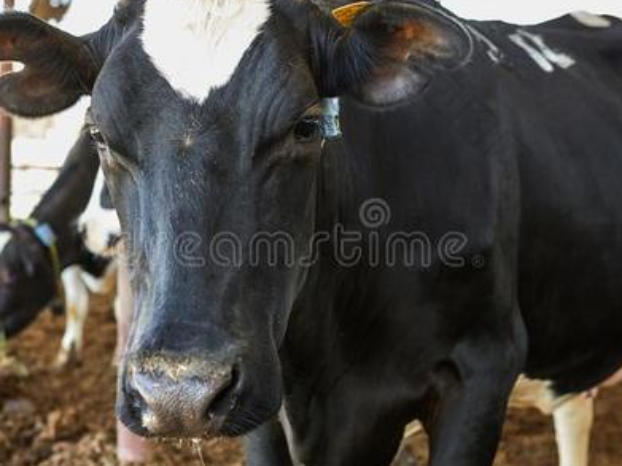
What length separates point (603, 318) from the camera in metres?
3.80

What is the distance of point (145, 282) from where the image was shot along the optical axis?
2.31 meters

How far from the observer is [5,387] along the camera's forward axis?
20.4 feet

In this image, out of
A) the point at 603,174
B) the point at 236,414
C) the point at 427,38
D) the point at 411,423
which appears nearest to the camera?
the point at 236,414

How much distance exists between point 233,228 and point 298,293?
50cm

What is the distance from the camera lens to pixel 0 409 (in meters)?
5.96

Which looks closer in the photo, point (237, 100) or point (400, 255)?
point (237, 100)

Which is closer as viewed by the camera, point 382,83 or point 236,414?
point 236,414

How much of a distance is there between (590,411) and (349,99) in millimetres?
2488

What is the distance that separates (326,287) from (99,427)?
10.1 feet

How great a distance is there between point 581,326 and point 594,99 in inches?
35.0

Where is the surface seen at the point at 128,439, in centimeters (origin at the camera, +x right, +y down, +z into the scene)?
(-76, 86, 490)

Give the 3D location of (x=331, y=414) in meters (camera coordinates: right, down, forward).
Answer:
(0.05, 0.45, 2.95)

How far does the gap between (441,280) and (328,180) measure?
0.40 m

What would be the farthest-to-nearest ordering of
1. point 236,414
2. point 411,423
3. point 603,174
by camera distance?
point 603,174
point 411,423
point 236,414

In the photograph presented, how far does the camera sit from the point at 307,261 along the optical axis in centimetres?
258

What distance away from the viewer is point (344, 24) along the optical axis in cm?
263

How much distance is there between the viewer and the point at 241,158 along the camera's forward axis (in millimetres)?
2254

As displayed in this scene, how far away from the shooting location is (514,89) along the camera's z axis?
3541 millimetres

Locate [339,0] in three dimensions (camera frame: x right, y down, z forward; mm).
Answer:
(72, -587, 2985)

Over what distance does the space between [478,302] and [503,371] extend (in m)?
0.18

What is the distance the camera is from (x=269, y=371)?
2.19 metres

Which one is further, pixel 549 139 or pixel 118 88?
pixel 549 139
